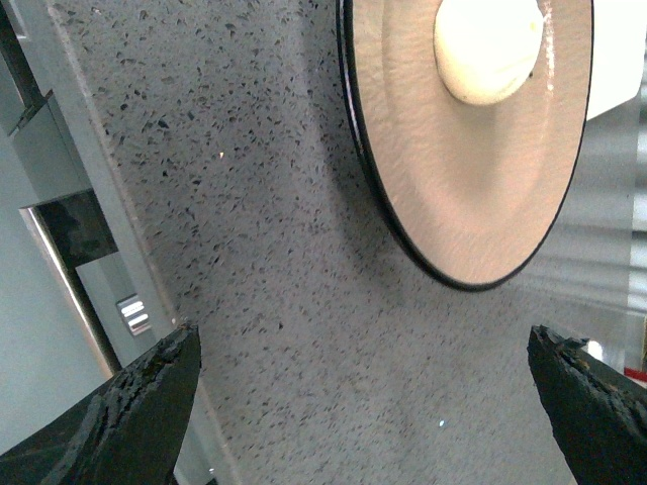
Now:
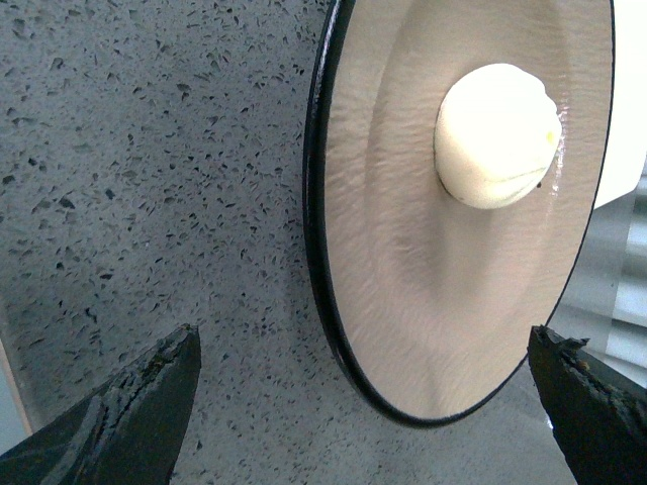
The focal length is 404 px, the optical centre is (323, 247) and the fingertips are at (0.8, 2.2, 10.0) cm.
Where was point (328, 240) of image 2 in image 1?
[365, 116]
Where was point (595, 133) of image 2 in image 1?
[581, 31]
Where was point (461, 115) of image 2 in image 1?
[453, 20]
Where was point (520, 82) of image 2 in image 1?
out of view
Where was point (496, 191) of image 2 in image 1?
[492, 83]
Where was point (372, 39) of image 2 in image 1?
out of view
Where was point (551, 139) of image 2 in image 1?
[534, 29]
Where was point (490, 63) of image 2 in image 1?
out of view
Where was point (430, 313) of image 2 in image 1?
[452, 202]
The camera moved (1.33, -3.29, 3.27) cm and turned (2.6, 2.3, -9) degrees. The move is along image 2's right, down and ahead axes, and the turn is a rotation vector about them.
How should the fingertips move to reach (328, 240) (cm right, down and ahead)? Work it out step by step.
Same point in image 1: (365, 116)
Lens distortion: small
Without the rotation = (365, 116) rotated by (-2.6, -2.3, 9) degrees = (366, 143)
Shift in y = 143 - 240 = -97 px
Pixels from centre = 143 - 247 = -104 px
Depth = (focal length * move down - pixels from centre * move ahead) / shift = (404 * (-3.29) - (-104) * 3.27) / (-97) = (-1329.16 - (-340.08)) / (-97) = -989.08 / (-97) = 10.2 cm
Right of the camera = (x - centre x) * depth / focal length = (328 - 323) * 10.2 / 404 = 0.1 cm
Down from the camera = (y - centre y) * depth / focal length = (240 - 247) * 10.2 / 404 = -0.2 cm
From the fingertips = (right, down, depth) - fingertips = (0.1, -0.2, 10.2) - (0.8, 2.2, 10.0) = (-0.7, -2.4, 0.2) cm
Would the fingertips close on that exact spot? no
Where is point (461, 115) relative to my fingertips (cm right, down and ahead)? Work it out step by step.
Same point in image 1: (453, 20)
Lens distortion: small
Without the rotation = (453, 20) rotated by (-2.6, -2.3, 9) degrees = (464, 67)
Shift in y = 67 - 115 = -48 px
Pixels from centre = 67 - 247 = -180 px
Depth = (focal length * move down - pixels from centre * move ahead) / shift = (404 * (-3.29) - (-180) * 3.27) / (-48) = (-1329.16 - (-588.6)) / (-48) = -740.56 / (-48) = 15.4 cm
Right of the camera = (x - centre x) * depth / focal length = (461 - 323) * 15.4 / 404 = 5.3 cm
Down from the camera = (y - centre y) * depth / focal length = (115 - 247) * 15.4 / 404 = -5.0 cm
From the fingertips = (right, down, depth) - fingertips = (5.3, -5.0, 15.4) - (0.8, 2.2, 10.0) = (4.5, -7.2, 5.4) cm
Would the fingertips close on that exact spot? no
